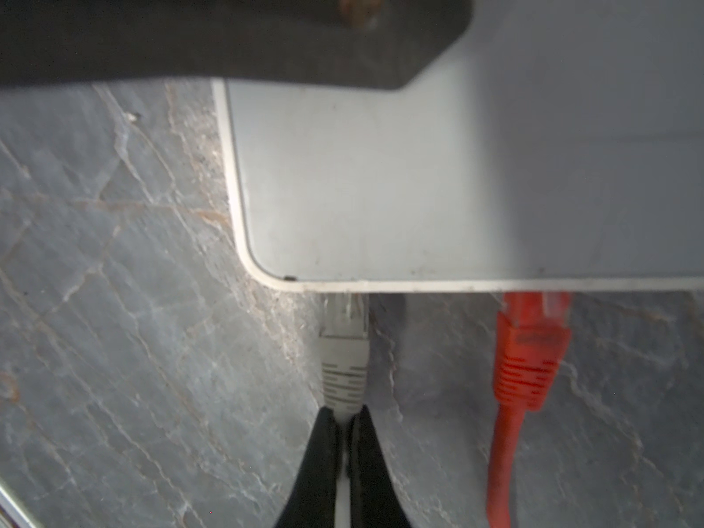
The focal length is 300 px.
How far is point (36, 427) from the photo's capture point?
12.4 centimetres

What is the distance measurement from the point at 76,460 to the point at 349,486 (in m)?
0.140

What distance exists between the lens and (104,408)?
0.116 meters

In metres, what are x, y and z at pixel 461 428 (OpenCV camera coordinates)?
(0.037, 0.052, 0.104)

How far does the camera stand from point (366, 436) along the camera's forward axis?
0.248 ft

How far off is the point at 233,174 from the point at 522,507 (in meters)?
0.143

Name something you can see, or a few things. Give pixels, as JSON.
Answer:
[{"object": "red plug", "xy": [530, 357]}, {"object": "grey plug", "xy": [344, 361]}]

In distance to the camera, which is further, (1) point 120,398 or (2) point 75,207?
(1) point 120,398

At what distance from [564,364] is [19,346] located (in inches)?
7.57

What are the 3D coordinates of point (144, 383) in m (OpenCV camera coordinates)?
(-0.078, 0.042, 0.110)

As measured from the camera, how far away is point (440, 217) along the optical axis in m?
0.062

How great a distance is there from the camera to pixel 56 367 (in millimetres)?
111

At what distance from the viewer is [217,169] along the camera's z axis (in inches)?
3.19

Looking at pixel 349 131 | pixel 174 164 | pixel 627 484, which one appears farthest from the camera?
pixel 627 484

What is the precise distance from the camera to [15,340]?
0.357 feet

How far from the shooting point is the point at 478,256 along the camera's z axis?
2.50 inches

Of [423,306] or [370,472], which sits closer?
[370,472]

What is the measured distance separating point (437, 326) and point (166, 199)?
0.089m
